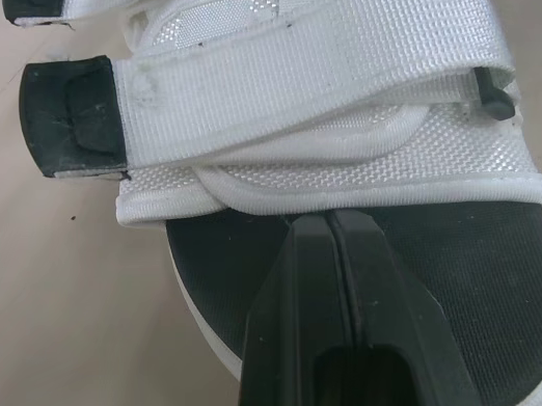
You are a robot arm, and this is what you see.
distance camera the spot at (468, 53)
Use mm. Digits only.
=> 74
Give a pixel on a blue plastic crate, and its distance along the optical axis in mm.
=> Not in the image.
Camera-to-spot at (198, 147) range (mm)? Digits only.
=> 91
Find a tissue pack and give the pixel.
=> No tissue pack in view.
Where in the image do you see the black footbed, and how far from the camera (in mm)?
=> (458, 259), 89 mm
